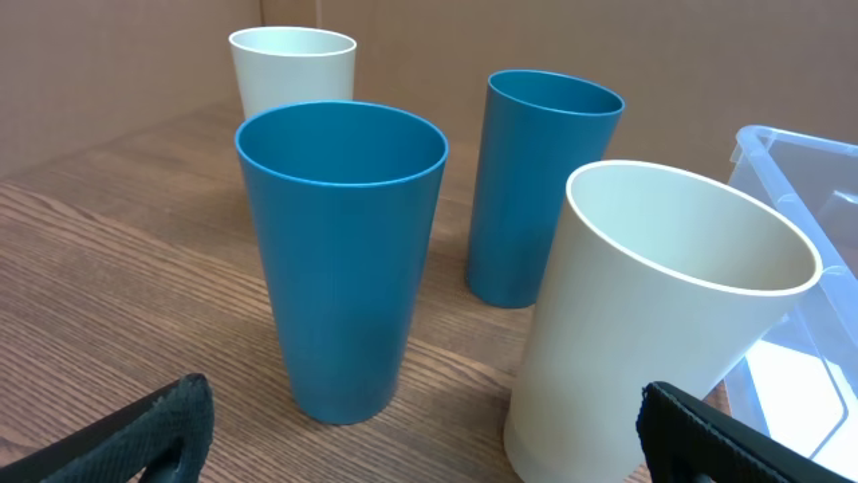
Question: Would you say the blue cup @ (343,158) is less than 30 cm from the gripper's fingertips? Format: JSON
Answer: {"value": true}

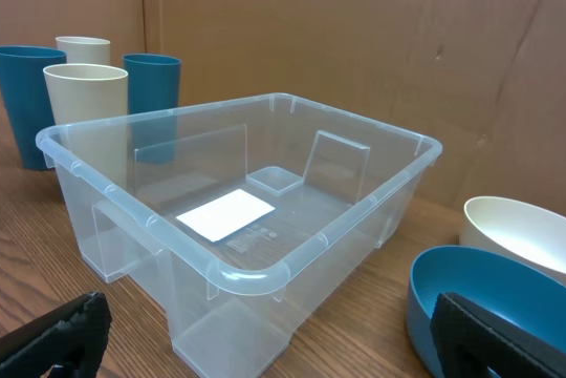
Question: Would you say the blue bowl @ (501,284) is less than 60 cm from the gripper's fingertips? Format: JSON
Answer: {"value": true}

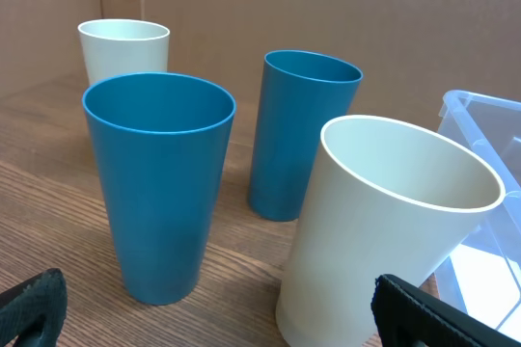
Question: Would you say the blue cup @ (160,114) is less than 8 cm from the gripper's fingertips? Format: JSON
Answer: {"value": false}

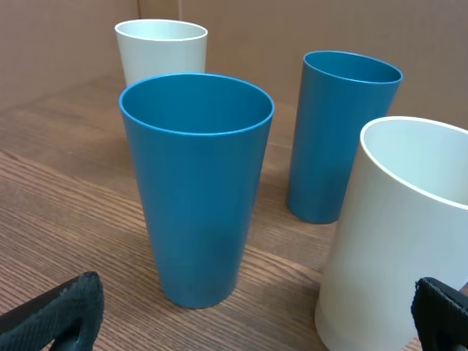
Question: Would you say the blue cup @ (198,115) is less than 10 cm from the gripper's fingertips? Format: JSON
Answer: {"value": false}

